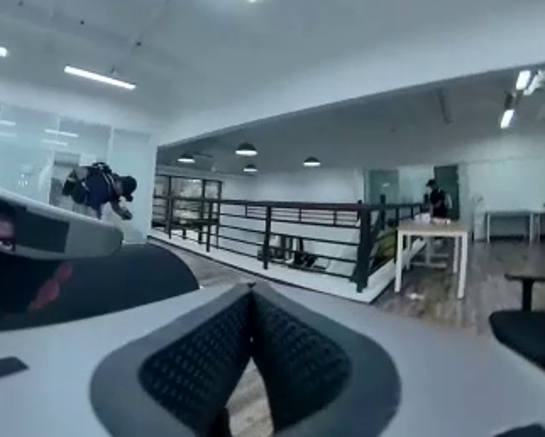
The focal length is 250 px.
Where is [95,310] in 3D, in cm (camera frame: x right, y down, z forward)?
(-35.2, 20.6, 45.5)

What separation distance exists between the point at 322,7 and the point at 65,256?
4005 millimetres

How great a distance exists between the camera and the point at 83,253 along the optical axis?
0.136m

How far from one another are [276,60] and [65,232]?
4082 mm

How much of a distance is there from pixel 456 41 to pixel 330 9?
1.722m

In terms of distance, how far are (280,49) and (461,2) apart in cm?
253.3

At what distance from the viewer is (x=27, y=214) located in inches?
3.98

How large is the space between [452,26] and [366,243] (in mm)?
2514

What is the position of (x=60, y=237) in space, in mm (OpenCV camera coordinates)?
(-120, 17, 120)

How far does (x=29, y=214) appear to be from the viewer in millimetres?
102

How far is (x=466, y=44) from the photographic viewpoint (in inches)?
72.83

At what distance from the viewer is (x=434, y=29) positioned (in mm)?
2013

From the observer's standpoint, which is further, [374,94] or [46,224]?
[374,94]

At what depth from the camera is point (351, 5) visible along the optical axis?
250.0 centimetres

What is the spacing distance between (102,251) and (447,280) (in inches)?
166.85

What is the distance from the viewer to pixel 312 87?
10.115 ft

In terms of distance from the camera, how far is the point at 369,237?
2829mm

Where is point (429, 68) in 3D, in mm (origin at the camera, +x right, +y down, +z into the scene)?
(1685, -1459, 2145)

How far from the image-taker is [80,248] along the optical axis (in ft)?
0.439
